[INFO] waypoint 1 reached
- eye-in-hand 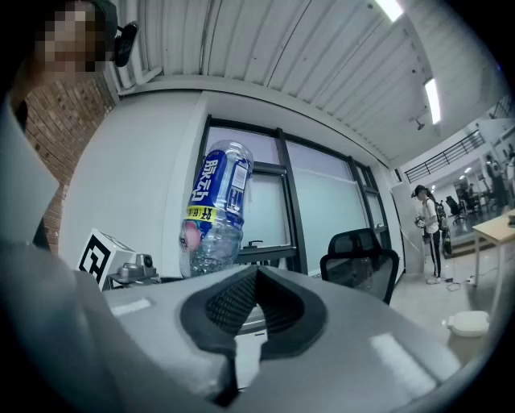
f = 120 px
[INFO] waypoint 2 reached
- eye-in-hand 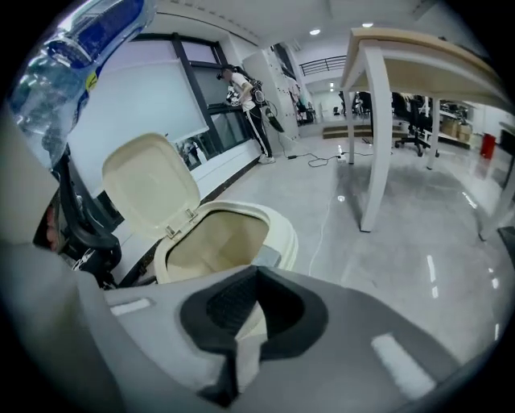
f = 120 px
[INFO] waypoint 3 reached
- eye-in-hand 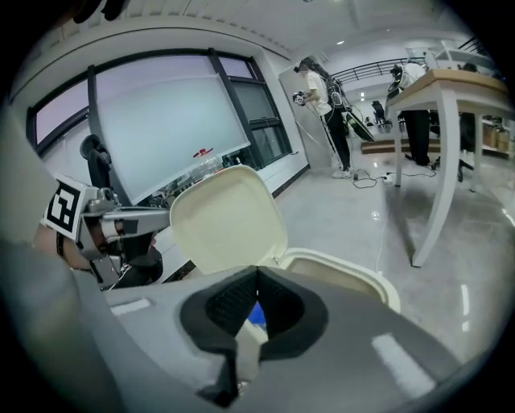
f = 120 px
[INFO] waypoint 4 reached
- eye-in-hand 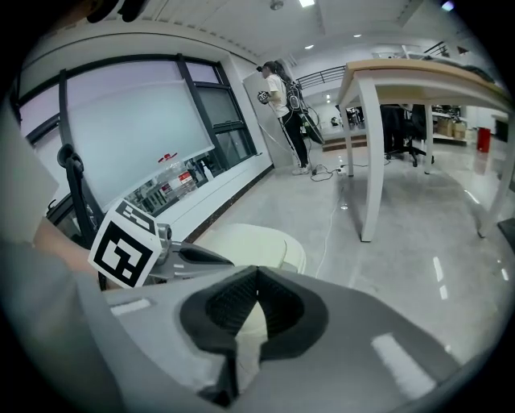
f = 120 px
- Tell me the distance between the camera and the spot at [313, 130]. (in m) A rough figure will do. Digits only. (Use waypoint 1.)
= 1.5
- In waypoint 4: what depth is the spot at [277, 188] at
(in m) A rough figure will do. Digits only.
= 1.5
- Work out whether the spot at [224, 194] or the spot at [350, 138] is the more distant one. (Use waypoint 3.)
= spot at [350, 138]
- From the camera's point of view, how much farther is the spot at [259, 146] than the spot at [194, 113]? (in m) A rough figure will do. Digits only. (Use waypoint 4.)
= 0.9
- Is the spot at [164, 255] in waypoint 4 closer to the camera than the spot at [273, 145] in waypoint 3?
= yes
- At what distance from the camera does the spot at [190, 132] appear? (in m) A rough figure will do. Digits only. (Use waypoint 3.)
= 1.1
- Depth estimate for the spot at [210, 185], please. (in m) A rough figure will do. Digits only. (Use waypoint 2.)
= 1.3
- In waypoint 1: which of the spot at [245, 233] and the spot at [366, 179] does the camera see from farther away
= spot at [366, 179]
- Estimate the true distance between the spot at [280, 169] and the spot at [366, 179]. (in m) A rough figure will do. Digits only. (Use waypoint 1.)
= 2.4
